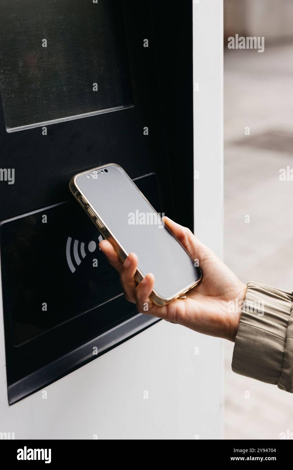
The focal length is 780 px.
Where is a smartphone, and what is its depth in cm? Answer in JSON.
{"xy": [135, 231], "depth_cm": 69.9}
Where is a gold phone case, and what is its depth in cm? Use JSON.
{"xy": [114, 239], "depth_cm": 67.2}
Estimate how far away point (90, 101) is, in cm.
69.2
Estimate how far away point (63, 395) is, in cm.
70.5
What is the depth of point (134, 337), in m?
0.763
